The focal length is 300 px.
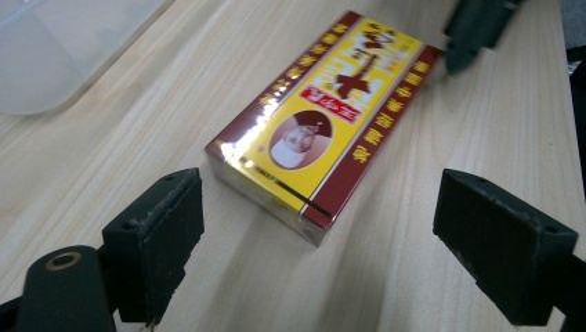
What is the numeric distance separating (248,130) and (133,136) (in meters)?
0.066

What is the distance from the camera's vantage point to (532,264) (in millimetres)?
63

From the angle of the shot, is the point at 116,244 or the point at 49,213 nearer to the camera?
the point at 116,244

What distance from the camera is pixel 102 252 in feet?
0.209

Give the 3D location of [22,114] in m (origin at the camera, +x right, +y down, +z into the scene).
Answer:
(-0.131, -0.025, 0.144)

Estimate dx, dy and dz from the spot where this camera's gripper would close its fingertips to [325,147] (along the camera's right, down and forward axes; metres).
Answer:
(0.004, -0.015, 0.010)

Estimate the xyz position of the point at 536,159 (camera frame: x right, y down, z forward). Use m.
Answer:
(0.128, -0.003, 0.156)

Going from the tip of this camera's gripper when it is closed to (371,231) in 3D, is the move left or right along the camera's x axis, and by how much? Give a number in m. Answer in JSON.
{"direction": "right", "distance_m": 0.025}

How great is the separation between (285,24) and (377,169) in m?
0.119

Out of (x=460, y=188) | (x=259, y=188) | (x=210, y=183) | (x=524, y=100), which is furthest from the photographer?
(x=524, y=100)

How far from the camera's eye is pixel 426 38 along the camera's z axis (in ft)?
0.659

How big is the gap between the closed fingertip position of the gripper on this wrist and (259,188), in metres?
0.024

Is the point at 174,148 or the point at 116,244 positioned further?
the point at 174,148

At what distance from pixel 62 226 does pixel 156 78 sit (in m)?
0.090

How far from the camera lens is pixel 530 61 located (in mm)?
194

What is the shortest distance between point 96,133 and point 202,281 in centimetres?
9.4

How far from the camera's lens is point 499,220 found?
71 mm

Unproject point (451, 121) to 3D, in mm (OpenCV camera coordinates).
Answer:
(88, -25, 166)

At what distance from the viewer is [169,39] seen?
0.614 ft

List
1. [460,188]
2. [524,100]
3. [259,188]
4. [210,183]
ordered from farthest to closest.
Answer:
[524,100]
[210,183]
[259,188]
[460,188]

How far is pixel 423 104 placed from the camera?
171 mm

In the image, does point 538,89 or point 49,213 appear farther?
point 538,89

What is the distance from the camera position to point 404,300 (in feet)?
0.390

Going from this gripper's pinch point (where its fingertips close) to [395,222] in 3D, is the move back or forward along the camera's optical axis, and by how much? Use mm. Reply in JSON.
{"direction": "forward", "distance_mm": 22}

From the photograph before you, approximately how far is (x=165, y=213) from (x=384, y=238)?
0.312ft

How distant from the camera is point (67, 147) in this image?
145mm

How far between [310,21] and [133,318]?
19.6cm
